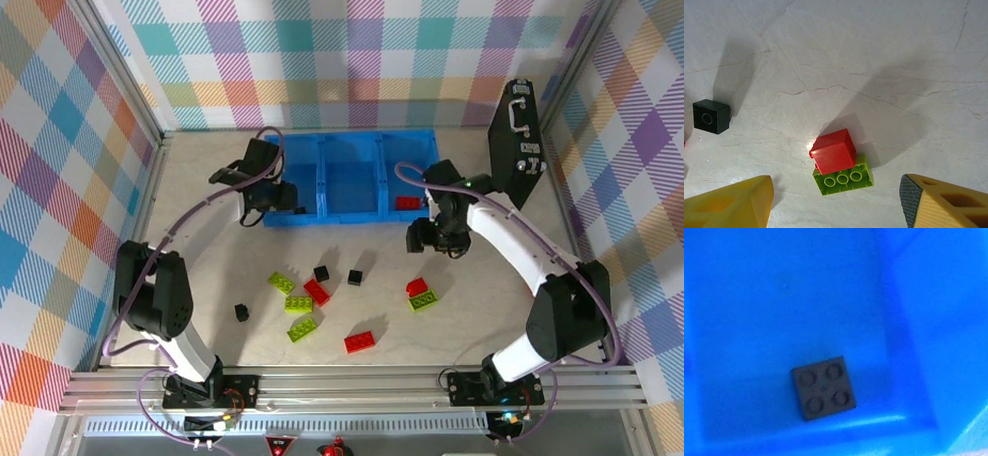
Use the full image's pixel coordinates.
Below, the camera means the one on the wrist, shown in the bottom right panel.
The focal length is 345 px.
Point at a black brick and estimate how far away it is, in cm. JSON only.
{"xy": [822, 387], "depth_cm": 20.2}
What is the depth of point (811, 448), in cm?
16.7
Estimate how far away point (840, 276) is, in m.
0.229
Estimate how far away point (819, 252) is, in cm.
22.9
